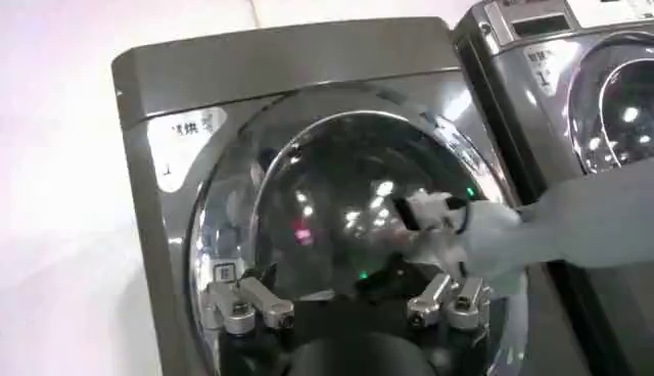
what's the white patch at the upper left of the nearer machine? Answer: It's a white label with dark printed characters on it.
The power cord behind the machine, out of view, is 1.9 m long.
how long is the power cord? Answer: The power cord is 1.9 m long.
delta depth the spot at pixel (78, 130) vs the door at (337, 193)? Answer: The distance from the camera to the spot at pixel (78, 130) minus the distance to the door at (337, 193) comes out to 584 millimeters.
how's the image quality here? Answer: Soft and a bit blurry, with bright glare.
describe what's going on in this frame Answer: A wrist or gripper camera looks at a dark grey front-loading machine with a round glass door, and part of a similar machine sits to its right. Gripper jaws stick up from the bottom edge, and a pale arm-like shape reaches in from the right in front of the glass. The surface on the left is plain and whitish.
